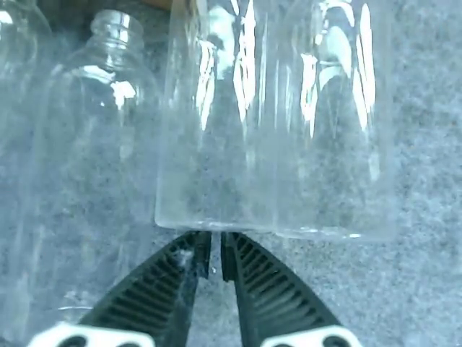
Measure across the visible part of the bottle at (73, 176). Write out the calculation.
Real size: about 5.1 cm
Edge pixels: (29, 170), (154, 187)
Apparent size = sqrt((154 - 29)^2 + (187 - 170)^2) = 126 px
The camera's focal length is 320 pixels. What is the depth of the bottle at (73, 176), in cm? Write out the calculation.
Distance from the camera = focal length * real size / apparent size = 320 * 5.1 / 126 = 13.0 cm
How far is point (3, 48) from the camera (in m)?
0.138
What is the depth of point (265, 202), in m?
0.137
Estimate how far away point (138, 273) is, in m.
0.096
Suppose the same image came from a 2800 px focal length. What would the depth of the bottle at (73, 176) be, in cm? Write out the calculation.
Distance from the camera = focal length * real size / apparent size = 2800 * 5.1 / 126 = 113.3 cm
